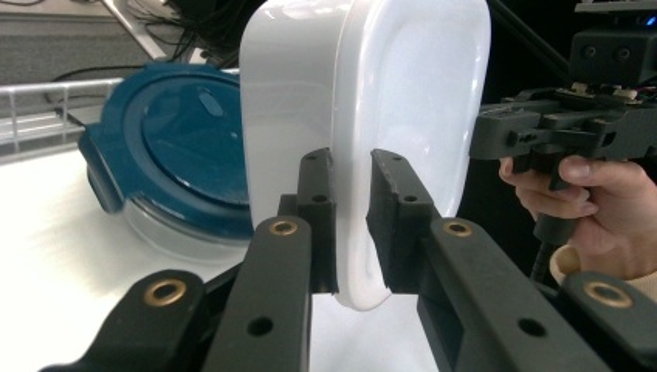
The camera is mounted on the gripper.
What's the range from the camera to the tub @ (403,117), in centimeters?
~15.8 cm

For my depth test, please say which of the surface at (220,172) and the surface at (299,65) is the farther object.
The surface at (220,172)

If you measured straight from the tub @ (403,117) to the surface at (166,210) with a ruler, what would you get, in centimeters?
~12.7 cm

